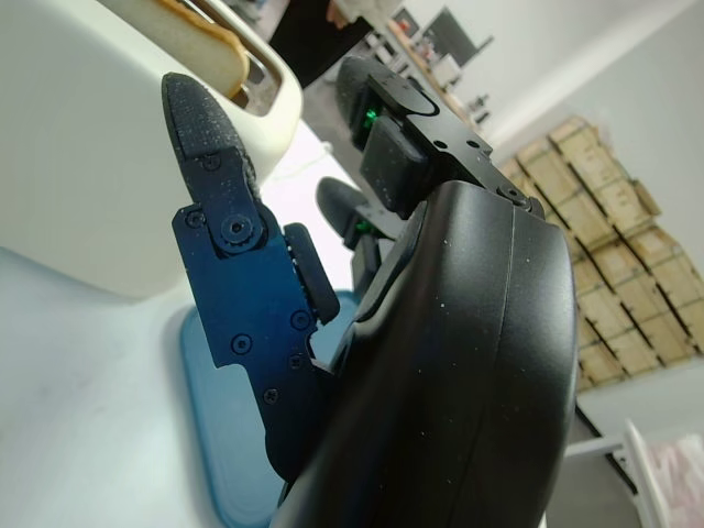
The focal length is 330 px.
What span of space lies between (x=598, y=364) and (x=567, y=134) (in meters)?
1.797

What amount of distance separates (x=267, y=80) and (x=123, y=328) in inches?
7.19

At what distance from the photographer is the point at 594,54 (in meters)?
2.529

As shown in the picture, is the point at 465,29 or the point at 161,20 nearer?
the point at 161,20

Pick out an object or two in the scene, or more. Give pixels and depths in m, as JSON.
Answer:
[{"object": "toast", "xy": [204, 26], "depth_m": 0.144}]

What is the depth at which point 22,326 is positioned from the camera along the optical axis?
0.183m

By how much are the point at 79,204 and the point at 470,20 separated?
147.93 inches

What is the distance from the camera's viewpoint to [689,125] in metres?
2.119

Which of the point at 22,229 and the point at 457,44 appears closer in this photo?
the point at 22,229

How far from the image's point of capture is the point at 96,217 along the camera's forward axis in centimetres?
17.4

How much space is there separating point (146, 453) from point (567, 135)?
10.119ft

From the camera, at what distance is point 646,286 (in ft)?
7.643

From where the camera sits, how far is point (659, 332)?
2322mm

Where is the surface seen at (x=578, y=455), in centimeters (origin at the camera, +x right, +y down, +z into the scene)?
(88.2, 73.6, 122.6)

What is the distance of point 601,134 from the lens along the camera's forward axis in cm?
240.2

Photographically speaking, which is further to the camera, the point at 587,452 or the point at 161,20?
the point at 587,452

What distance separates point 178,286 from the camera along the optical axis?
261 millimetres

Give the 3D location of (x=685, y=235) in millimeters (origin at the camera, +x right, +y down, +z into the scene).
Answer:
(2347, -163, 2211)
